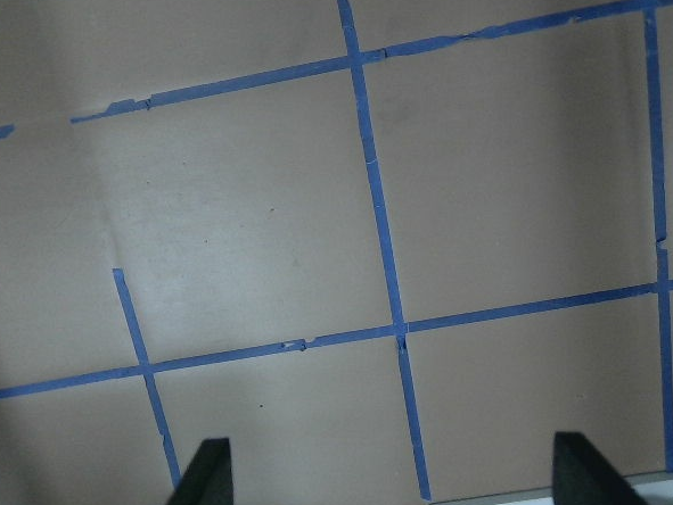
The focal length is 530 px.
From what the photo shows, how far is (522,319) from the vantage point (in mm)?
477

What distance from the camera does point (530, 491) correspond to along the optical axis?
519 mm

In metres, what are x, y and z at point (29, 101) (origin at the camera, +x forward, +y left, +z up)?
(0.459, 0.264, 0.130)

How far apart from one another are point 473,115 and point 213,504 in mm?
385

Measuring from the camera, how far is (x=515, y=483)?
51.8cm

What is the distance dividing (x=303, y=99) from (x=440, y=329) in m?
0.24

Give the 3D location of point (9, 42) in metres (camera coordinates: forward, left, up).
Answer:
(0.448, 0.274, 0.177)

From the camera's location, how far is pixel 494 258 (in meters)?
0.47

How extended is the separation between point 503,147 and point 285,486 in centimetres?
39.1

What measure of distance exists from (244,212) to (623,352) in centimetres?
37.0

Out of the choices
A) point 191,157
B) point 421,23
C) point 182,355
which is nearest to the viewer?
point 421,23

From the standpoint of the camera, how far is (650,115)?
428 mm

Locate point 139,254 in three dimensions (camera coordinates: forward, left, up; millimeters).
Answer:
(485, 179, -2)

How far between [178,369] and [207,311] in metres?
0.07

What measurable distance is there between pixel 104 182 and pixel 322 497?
37.1 centimetres

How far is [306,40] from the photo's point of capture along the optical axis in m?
0.43

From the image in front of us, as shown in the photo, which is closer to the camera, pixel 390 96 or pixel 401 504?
pixel 390 96

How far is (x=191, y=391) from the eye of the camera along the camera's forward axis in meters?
0.52

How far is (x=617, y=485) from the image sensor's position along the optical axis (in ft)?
0.38

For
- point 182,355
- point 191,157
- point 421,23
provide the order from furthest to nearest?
1. point 182,355
2. point 191,157
3. point 421,23

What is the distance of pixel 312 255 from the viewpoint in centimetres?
47.5

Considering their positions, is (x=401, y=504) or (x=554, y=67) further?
(x=401, y=504)

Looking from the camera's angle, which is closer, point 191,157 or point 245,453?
point 191,157
